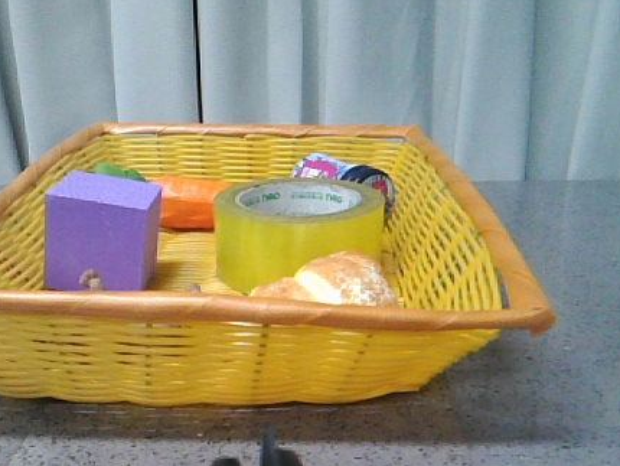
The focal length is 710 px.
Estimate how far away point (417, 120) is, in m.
0.732
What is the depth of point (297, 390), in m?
0.301
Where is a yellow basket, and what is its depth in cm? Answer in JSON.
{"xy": [176, 351], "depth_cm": 28.0}
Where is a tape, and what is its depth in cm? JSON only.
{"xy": [300, 228], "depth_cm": 41.1}
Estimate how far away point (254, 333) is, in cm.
27.0
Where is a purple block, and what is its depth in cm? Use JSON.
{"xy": [103, 228], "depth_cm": 41.3}
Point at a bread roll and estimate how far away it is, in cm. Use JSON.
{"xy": [335, 282], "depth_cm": 31.7}
